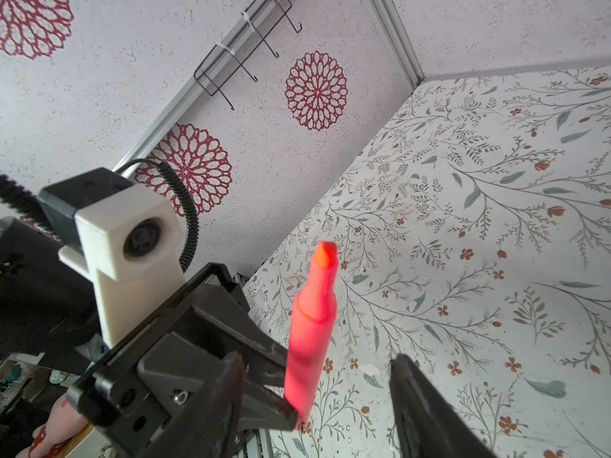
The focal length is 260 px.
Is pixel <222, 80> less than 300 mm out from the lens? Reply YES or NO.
NO
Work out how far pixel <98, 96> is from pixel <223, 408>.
roughly 653 mm
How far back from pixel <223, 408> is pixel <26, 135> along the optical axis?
roughly 429 mm
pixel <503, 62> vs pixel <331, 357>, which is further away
pixel <503, 62>
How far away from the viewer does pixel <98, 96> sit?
roughly 518 mm
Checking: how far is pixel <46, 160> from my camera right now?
roughly 532 mm
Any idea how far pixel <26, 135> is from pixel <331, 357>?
roughly 677 mm
